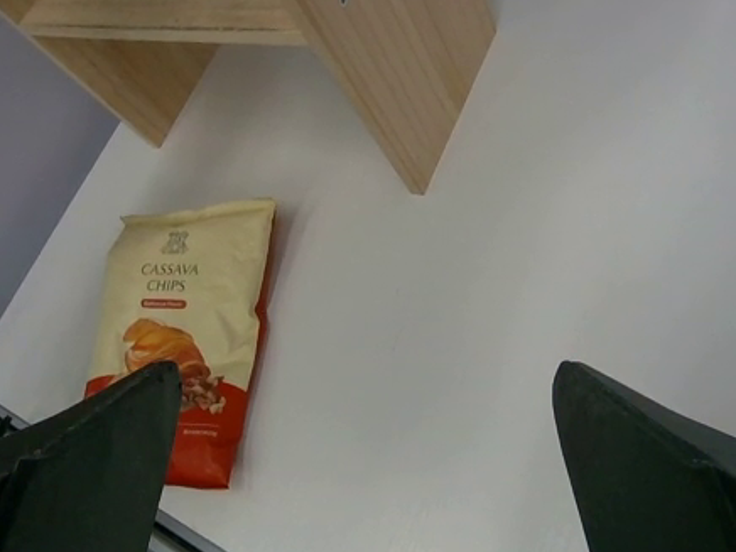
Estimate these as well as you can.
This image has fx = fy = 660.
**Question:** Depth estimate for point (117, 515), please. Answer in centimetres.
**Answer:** 11.2 cm

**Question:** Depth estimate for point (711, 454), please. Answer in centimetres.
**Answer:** 8.8 cm

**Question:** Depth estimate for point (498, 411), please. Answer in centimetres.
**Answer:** 50.9 cm

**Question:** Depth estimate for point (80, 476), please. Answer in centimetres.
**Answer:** 9.8 cm

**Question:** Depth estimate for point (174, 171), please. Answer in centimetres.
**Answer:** 79.9 cm

